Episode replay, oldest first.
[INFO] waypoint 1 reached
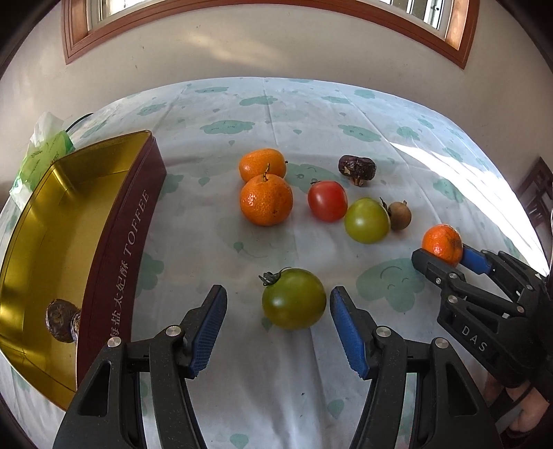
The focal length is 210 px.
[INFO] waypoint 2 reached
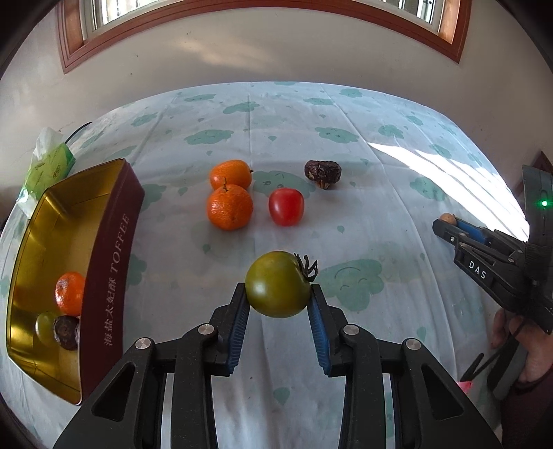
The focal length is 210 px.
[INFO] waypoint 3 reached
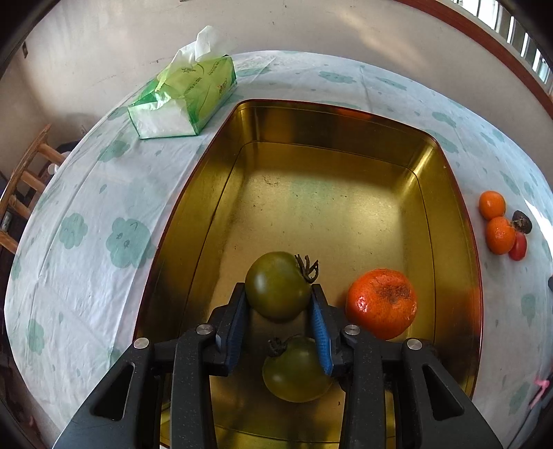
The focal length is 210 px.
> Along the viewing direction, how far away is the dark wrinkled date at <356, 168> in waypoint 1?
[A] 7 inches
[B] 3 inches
[A]
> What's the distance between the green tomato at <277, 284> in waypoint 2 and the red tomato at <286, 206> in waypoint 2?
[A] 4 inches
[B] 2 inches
[A]
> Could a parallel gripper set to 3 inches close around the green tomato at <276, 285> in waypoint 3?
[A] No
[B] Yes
[B]
